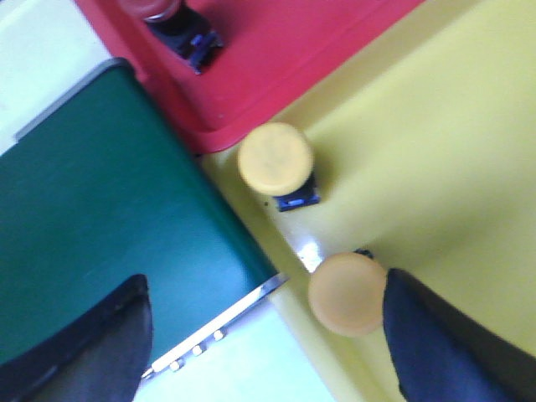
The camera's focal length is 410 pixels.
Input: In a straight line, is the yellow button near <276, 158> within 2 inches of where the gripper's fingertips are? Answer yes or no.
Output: No.
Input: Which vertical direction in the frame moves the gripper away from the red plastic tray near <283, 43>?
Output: down
